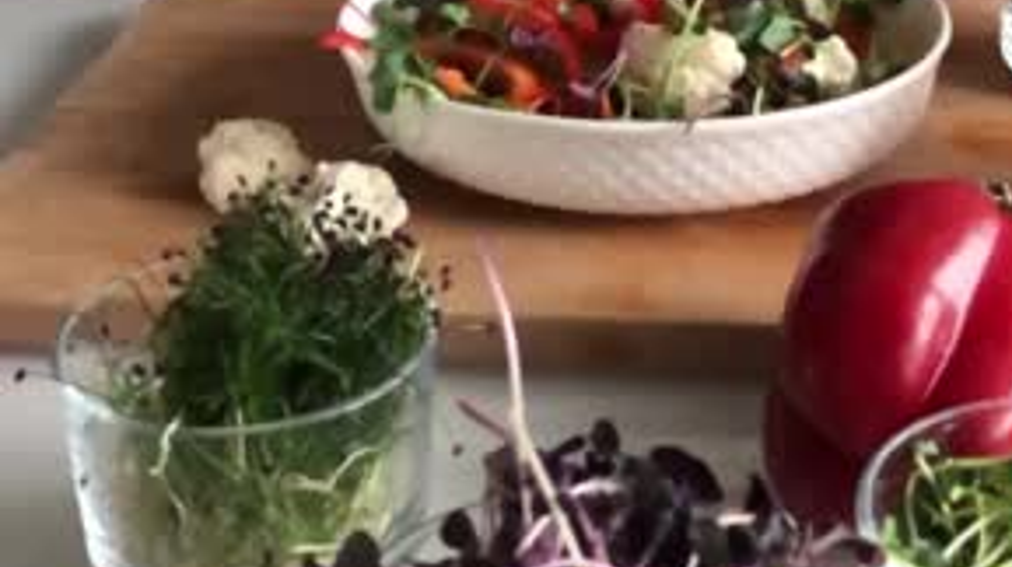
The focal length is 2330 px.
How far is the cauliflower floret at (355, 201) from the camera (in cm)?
66.4
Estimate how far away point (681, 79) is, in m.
0.727
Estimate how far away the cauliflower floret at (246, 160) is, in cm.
73.2
